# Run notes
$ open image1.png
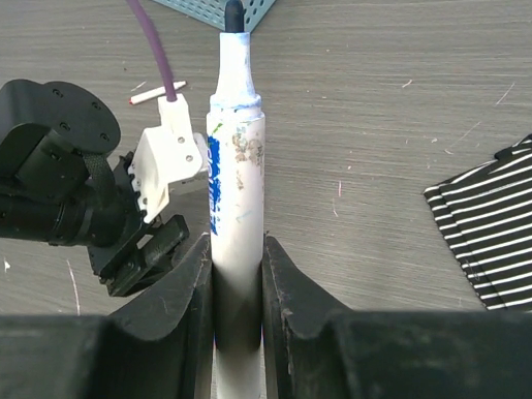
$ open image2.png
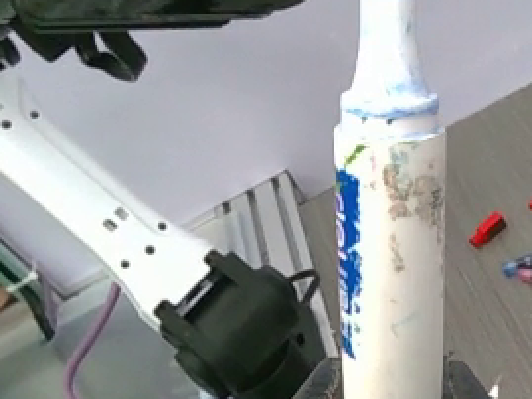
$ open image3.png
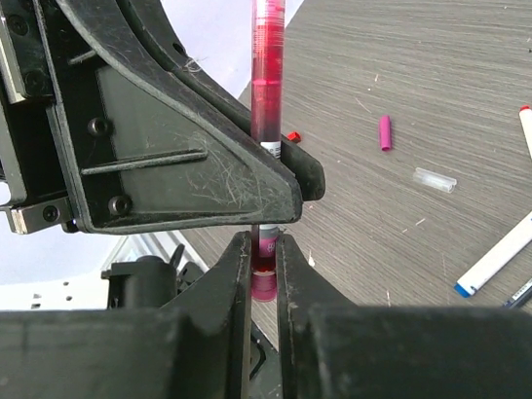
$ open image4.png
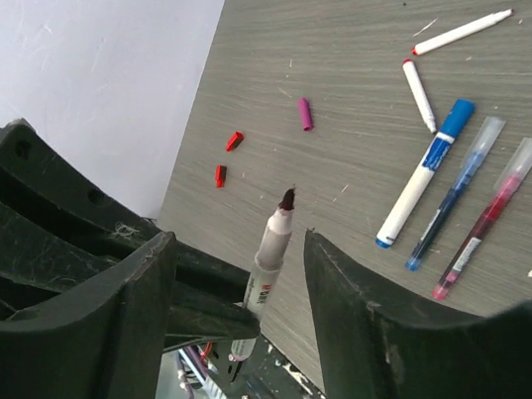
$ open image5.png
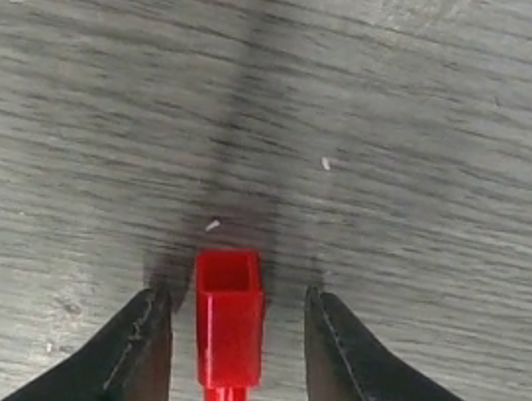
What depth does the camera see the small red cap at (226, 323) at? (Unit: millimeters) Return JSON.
{"value_mm": 138}
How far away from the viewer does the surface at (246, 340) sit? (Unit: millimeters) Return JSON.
{"value_mm": 140}
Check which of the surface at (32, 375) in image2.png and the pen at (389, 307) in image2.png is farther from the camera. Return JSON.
{"value": "surface at (32, 375) in image2.png"}
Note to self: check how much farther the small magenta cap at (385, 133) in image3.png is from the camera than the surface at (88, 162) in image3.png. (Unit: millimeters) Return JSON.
{"value_mm": 292}
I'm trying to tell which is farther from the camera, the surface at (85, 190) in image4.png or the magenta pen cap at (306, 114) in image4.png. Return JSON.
{"value": "magenta pen cap at (306, 114) in image4.png"}
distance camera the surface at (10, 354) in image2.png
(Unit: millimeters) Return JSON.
{"value_mm": 877}
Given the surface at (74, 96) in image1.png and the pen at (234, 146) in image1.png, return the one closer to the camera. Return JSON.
{"value": "pen at (234, 146) in image1.png"}
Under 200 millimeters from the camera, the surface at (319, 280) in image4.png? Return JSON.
{"value": true}
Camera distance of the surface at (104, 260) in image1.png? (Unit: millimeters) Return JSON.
{"value_mm": 340}
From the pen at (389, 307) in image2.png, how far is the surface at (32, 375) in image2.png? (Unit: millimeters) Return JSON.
{"value_mm": 785}
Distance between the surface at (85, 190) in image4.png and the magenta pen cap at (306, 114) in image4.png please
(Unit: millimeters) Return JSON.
{"value_mm": 356}
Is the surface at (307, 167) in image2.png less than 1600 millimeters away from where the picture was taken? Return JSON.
{"value": true}
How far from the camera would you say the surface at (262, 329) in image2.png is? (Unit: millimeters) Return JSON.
{"value_mm": 511}
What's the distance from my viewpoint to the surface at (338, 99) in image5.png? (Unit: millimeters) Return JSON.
{"value_mm": 129}
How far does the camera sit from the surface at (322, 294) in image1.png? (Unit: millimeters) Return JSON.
{"value_mm": 90}
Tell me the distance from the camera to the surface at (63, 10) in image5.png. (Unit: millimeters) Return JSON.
{"value_mm": 118}
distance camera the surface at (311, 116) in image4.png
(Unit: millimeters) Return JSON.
{"value_mm": 475}
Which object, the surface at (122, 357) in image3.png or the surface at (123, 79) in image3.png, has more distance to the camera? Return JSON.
{"value": "surface at (123, 79) in image3.png"}
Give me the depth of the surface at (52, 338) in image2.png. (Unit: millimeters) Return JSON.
{"value_mm": 858}
